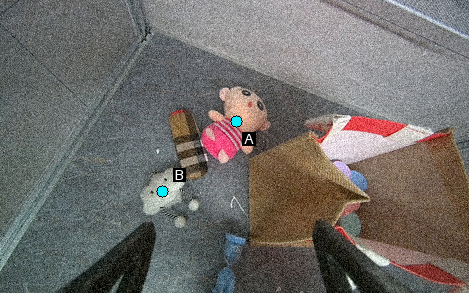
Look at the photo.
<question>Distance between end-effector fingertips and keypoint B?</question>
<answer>26.9 centimeters.</answer>
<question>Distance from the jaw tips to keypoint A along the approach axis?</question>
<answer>28.8 centimeters.</answer>
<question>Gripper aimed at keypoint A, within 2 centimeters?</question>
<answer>No.</answer>
